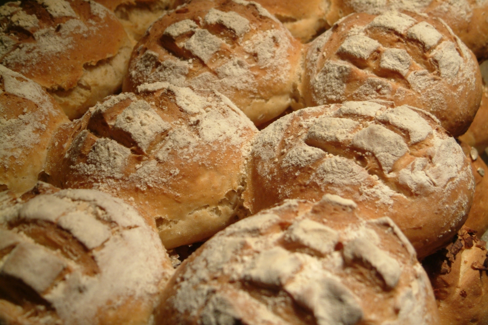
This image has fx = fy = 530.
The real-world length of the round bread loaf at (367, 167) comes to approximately 0.180 metres.
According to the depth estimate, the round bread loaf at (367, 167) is 0.425 metres from the camera.
